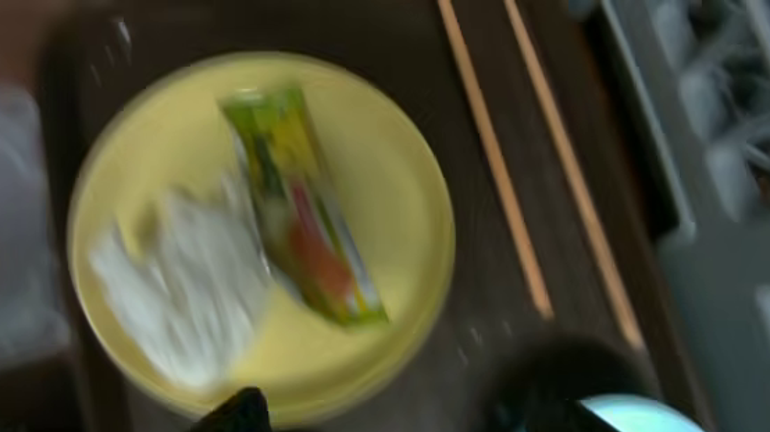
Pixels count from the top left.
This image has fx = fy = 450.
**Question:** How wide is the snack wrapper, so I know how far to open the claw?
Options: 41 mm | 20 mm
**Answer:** 41 mm

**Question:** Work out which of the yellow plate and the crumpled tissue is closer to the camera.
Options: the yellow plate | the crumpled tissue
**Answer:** the crumpled tissue

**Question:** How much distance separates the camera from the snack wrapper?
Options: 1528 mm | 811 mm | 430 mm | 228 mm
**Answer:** 228 mm

